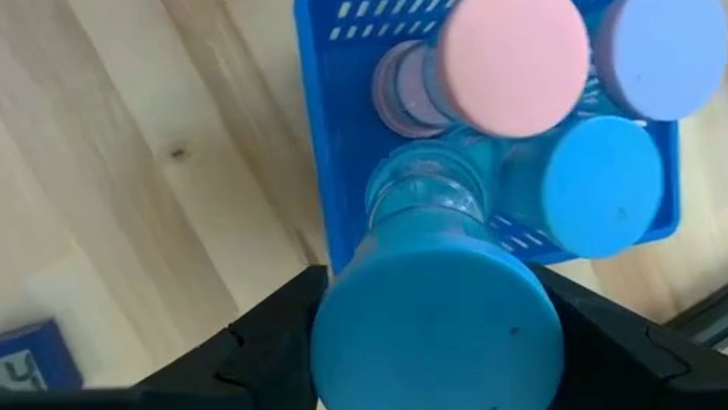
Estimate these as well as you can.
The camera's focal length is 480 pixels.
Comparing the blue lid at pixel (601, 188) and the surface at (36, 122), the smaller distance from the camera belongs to the blue lid at pixel (601, 188).
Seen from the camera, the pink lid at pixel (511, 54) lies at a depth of 129 mm.
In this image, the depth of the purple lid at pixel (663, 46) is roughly 138 mm.
